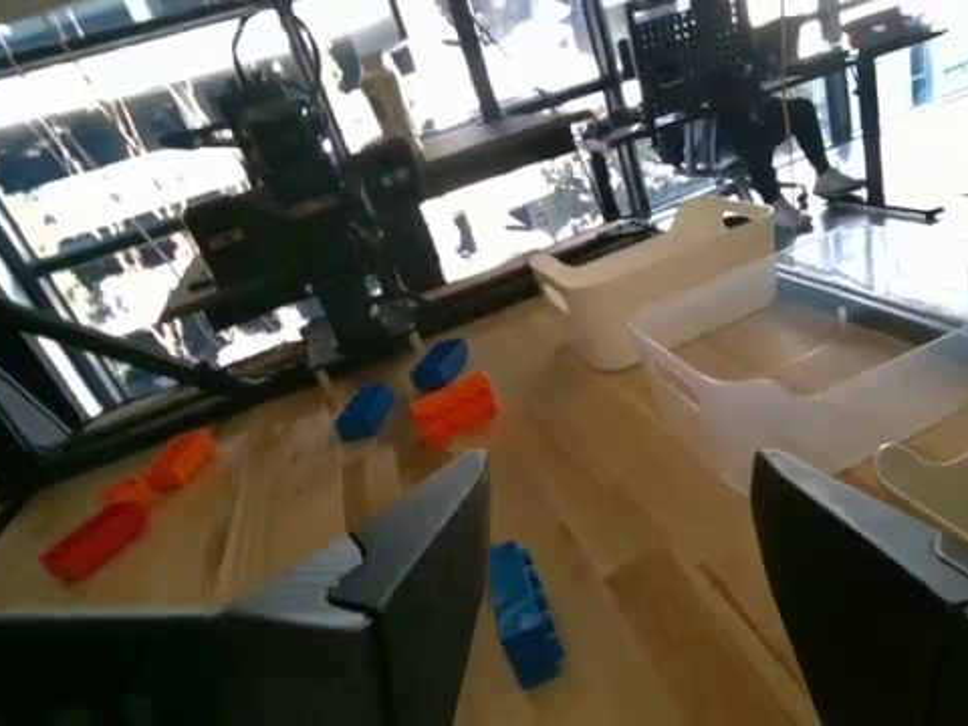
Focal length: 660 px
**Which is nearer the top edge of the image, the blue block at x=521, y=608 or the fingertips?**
The fingertips

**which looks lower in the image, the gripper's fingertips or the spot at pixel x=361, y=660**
The spot at pixel x=361, y=660

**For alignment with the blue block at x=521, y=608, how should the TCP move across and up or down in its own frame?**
Left by 3.1 cm, down by 14.9 cm

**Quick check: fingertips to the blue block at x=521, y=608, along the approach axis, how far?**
14.0 cm

